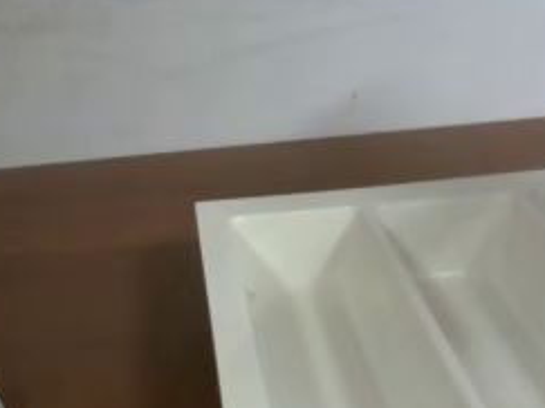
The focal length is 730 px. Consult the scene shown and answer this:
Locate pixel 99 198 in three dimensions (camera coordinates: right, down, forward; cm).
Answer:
(-13.1, -0.5, 54.3)

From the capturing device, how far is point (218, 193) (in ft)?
1.784

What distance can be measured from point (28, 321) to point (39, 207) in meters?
0.149

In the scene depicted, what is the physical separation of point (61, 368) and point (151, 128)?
0.917 ft

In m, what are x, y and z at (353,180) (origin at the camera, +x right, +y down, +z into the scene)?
(0.055, -0.016, 0.555)

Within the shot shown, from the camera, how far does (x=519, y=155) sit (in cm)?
58.4

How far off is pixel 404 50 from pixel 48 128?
0.288 metres

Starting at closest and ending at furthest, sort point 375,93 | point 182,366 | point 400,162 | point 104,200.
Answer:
point 182,366 < point 104,200 < point 400,162 < point 375,93

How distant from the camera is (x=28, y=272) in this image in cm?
45.3

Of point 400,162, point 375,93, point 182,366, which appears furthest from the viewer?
point 375,93

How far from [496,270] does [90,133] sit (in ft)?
1.086

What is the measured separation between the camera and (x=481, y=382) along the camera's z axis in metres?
0.368

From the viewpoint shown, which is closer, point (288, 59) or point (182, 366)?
point (182, 366)

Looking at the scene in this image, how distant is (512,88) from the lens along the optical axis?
634mm

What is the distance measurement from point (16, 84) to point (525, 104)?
0.407 metres

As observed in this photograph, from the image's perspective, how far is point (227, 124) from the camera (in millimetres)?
612

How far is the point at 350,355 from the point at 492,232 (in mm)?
113

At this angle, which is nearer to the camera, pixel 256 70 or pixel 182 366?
pixel 182 366

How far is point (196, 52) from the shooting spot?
1.909 feet

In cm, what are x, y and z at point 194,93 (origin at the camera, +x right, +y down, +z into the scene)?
(-6.5, -8.9, 59.6)

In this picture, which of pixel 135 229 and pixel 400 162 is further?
pixel 400 162

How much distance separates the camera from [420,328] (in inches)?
13.17

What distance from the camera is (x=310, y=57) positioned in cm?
59.8
